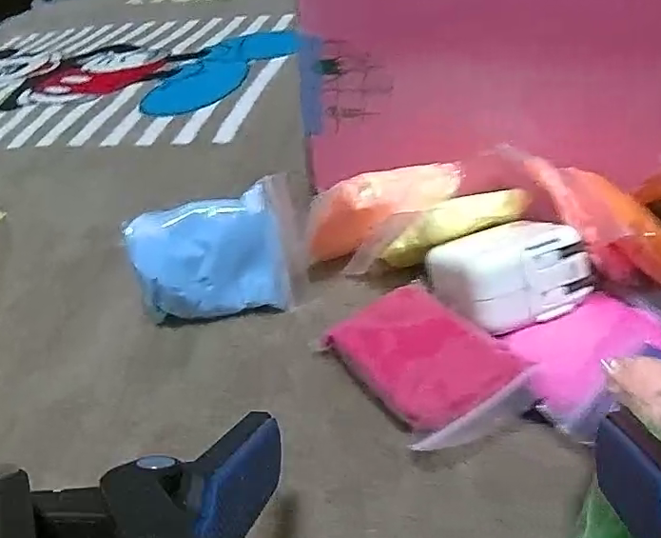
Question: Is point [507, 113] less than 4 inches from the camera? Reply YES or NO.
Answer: NO

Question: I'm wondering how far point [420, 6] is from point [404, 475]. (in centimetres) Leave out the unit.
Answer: 16.3

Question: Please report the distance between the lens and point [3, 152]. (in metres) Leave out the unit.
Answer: 0.412

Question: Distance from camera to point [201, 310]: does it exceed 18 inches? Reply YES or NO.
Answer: NO

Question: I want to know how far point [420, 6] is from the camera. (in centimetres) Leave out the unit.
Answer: 24.7

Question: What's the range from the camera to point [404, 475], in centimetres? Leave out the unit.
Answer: 19.1

